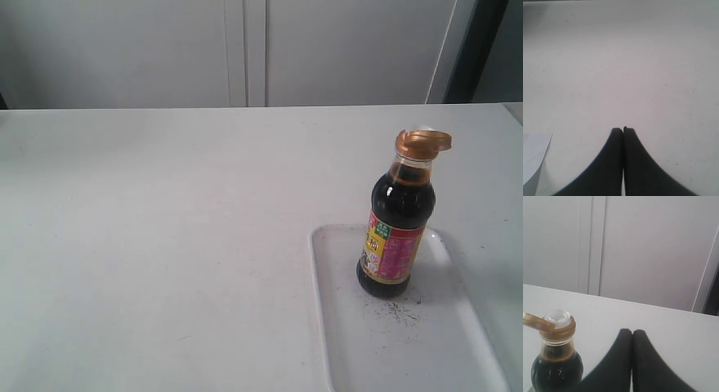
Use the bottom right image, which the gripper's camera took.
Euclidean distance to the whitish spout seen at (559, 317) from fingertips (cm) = 16
